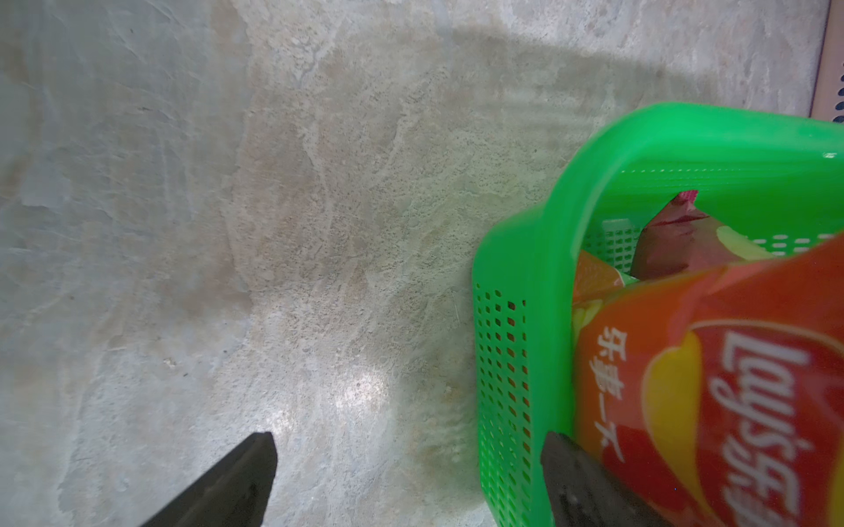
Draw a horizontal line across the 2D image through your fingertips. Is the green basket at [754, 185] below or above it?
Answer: above
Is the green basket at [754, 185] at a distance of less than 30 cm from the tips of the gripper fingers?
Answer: yes
